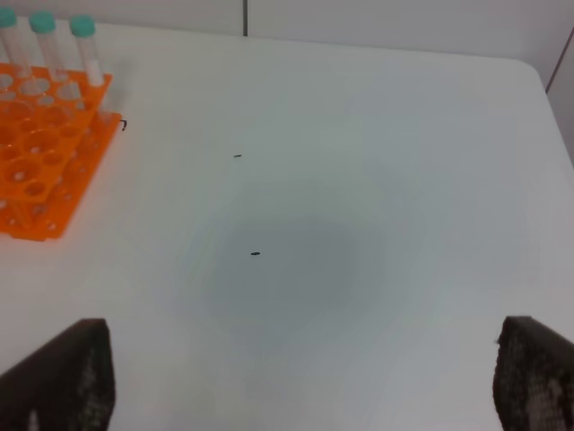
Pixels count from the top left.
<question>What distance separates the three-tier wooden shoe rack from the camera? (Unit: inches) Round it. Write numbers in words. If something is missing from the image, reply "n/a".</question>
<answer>n/a</answer>
